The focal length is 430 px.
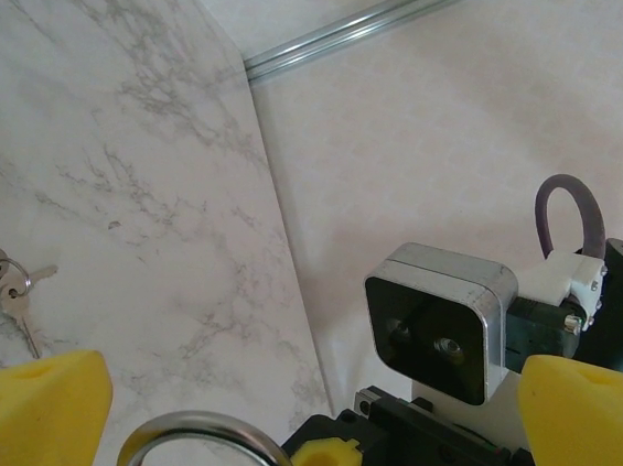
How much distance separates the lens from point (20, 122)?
24.9 cm

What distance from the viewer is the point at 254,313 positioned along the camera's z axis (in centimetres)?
49.0

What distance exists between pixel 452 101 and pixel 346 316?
40.0 cm

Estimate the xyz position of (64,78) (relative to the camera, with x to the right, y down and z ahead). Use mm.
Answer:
(-171, -107, 298)

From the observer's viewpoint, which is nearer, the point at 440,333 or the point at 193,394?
the point at 440,333

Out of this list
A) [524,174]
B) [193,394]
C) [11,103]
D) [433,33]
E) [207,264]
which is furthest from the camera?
[433,33]

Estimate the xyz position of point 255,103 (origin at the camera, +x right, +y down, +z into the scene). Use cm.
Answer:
(-10.7, -24.7, 82.5)

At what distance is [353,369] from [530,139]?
0.466 m

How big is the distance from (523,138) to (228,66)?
48.0cm

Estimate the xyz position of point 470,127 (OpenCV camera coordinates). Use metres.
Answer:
(0.260, -0.173, 0.710)

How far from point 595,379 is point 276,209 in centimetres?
62.9

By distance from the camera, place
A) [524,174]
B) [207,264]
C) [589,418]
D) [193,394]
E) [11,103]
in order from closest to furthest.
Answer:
[589,418], [11,103], [193,394], [207,264], [524,174]

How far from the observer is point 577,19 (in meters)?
0.688

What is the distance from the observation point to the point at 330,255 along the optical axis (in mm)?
744

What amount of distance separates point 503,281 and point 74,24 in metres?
0.357

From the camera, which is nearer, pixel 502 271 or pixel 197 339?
pixel 502 271

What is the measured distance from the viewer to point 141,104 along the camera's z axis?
38.9cm

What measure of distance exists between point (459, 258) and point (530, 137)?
0.647m

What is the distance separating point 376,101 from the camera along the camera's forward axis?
75.8cm

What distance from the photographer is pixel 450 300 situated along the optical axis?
119 millimetres

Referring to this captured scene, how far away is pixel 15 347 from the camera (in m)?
0.204

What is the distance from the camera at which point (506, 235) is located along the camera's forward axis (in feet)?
2.211

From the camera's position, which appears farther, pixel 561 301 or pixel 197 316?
pixel 197 316
